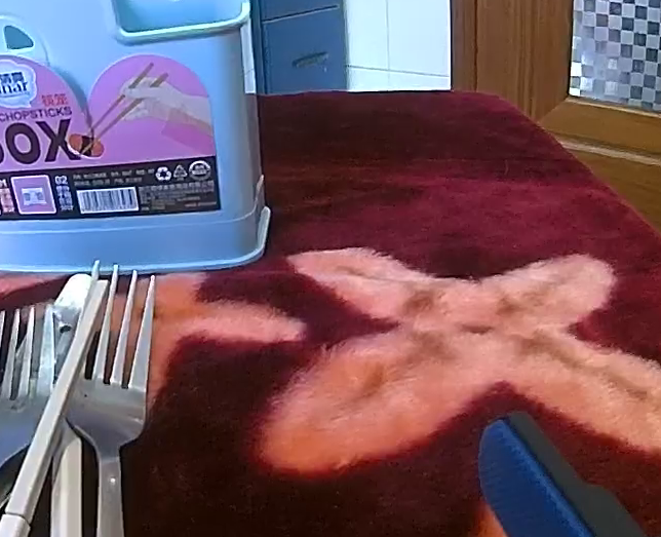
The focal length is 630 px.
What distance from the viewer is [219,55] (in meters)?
0.230

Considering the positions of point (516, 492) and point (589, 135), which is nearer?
point (516, 492)

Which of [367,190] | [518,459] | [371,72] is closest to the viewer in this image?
[518,459]

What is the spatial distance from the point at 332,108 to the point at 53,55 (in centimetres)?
30.2

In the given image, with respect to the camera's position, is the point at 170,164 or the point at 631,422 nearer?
the point at 631,422

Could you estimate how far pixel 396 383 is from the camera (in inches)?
7.37

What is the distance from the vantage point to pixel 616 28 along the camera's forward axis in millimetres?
1304

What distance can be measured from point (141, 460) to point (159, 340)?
5.7cm

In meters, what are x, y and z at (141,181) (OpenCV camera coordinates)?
(-0.078, -0.036, 0.251)

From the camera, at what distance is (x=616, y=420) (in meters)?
0.167

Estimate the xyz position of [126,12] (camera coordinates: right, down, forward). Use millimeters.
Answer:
(-92, -120, 267)

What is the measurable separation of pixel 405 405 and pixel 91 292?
0.369ft

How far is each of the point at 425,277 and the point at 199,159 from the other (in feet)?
0.339

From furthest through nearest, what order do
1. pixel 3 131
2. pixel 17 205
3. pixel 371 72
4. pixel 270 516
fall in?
pixel 371 72
pixel 17 205
pixel 3 131
pixel 270 516

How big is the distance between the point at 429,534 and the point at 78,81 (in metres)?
0.203

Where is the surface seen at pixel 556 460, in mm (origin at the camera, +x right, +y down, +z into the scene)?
(38, 31, 96)

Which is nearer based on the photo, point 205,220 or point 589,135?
point 205,220

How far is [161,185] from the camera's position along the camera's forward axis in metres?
0.252

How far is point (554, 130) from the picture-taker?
1484 mm

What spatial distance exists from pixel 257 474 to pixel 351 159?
26.4 centimetres

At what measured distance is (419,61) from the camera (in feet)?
5.187

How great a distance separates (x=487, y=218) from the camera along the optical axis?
1.014 ft

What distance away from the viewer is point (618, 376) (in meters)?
0.186
